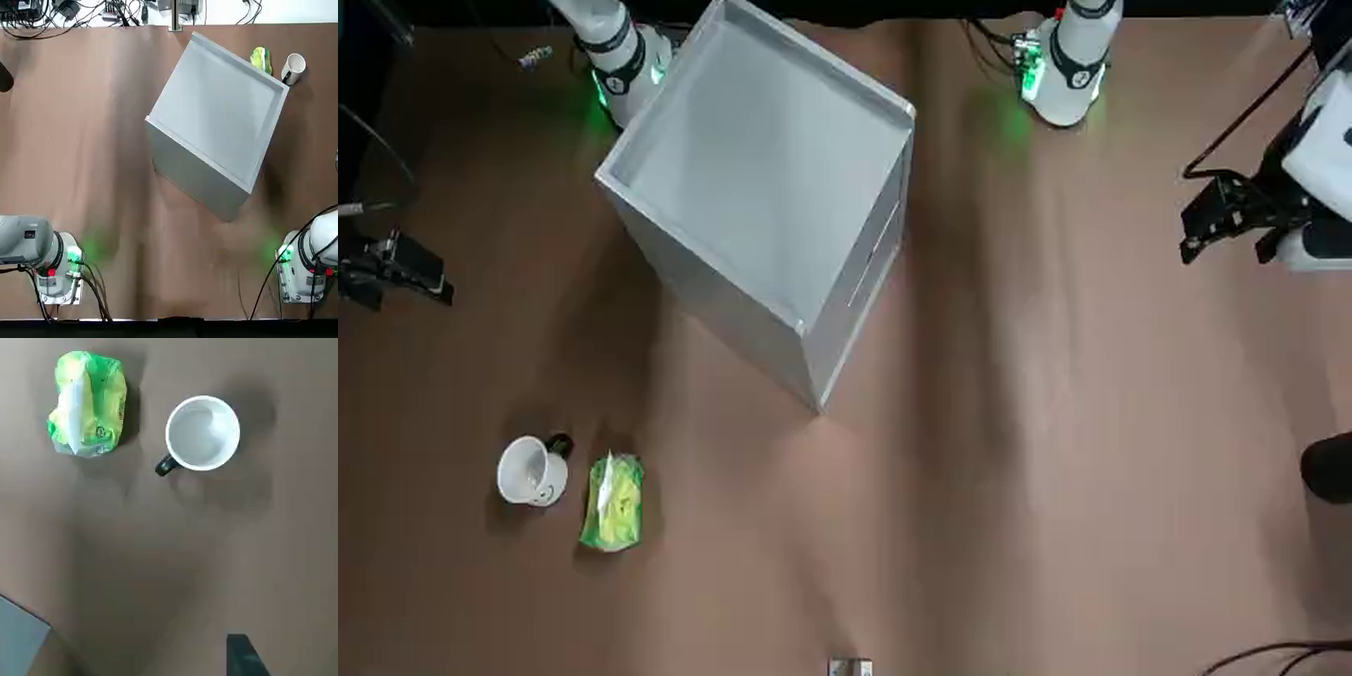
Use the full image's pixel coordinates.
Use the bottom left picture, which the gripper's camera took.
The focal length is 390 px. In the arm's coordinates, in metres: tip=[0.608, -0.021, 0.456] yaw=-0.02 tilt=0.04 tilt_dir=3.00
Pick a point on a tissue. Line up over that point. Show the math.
Tissue: pixel (86, 403)
Going straight down, the gripper lands at: (143, 505)
Error right in the picture ~ -0.073 m
Error up in the picture ~ 0.144 m
Picture right, in the arm's axes = (cos(yaw), sin(yaw)) = (cos(-0.02), sin(-0.02)) = (1.000, -0.020)
Picture up, in the arm's axes = (-sin(yaw), cos(yaw)) = (0.020, 1.000)
Move = error right * picture right + error up * picture up = -0.073 * (1.000, -0.020) + 0.144 * (0.020, 1.000) = (-0.070, 0.145) m
Goal = tip + move = (0.608, -0.021) + (-0.070, 0.145) = (0.538, 0.124) m
Distance to move = sqrt((-0.070)**2 + 0.145**2) = 0.161 m
Lined up already (within 0.02 m)? 0.161 >= 0.02, so no
